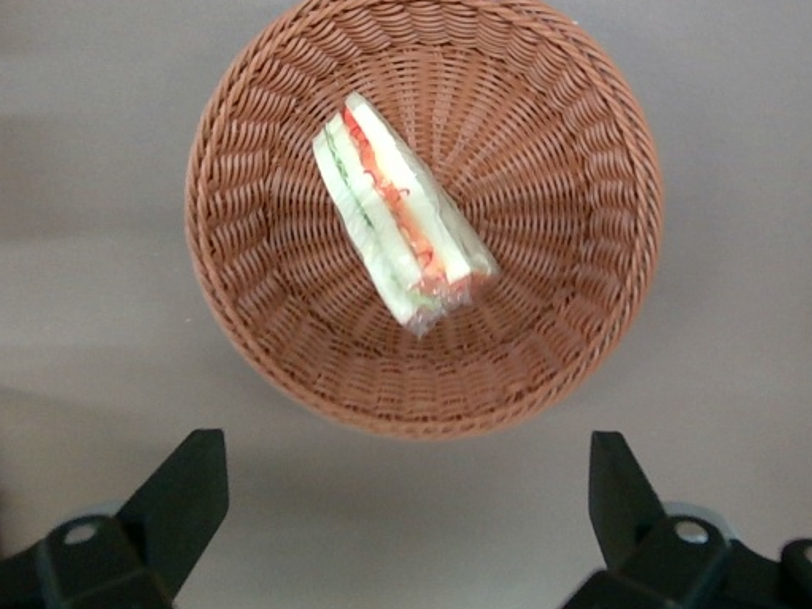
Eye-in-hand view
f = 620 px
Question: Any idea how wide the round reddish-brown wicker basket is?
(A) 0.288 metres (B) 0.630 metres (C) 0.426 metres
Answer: A

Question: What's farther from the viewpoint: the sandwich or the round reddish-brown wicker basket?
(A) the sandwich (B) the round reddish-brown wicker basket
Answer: B

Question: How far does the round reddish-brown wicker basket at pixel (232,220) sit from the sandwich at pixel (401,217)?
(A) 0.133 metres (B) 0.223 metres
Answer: A

